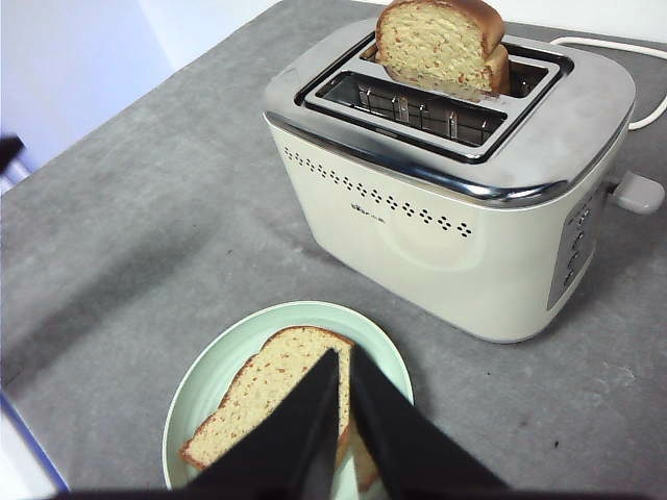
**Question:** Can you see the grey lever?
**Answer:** Yes.

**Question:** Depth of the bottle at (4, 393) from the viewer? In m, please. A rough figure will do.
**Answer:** No bottle in this image.

